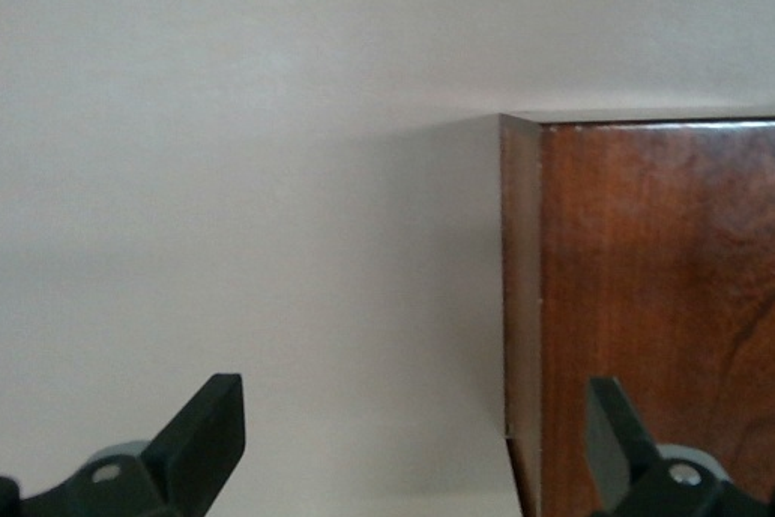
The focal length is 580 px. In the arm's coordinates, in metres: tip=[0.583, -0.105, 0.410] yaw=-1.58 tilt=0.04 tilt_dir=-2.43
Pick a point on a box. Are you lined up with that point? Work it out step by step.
Box: pixel (715, 301)
Going straight down, the gripper lands at: (430, 200)
Gap right in the picture ≈ 0.188 m
Gap up in the picture ≈ -0.042 m
Picture right, in the arm's axes = (cos(yaw), sin(yaw)) = (cos(-1.58), sin(-1.58)) = (-0.009, -1.000)
Picture up, in the arm's axes = (-sin(yaw), cos(yaw)) = (1.000, -0.009)
Move = gap right * picture right + gap up * picture up = 0.188 * (-0.009, -1.000) + (-0.042) * (1.000, -0.009) = (-0.044, -0.188) m
Target = tip + move = (0.583, -0.105) + (-0.044, -0.188) = (0.539, -0.293) m
Length of the move = sqrt((-0.044)^2 + (-0.188)^2) = 0.193 m
Lined up (within 0.02 m)? 0.193 >= 0.02, so no
